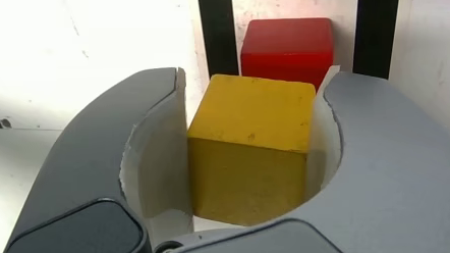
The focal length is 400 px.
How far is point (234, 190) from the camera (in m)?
0.12
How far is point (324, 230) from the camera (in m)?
0.06
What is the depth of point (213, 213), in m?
0.13
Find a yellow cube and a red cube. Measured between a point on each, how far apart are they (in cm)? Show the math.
Yellow cube: at (248, 132), depth ≈ 12.1 cm
Red cube: at (282, 48), depth ≈ 18.0 cm
Offset in the image plane ≈ 4.3 cm
Depth offset = 18.0 − 12.1 = 5.9 cm
Total distance = √(offset in the image plane² + depth offset²) = √(4.3² + 5.9²) = 7.3 cm
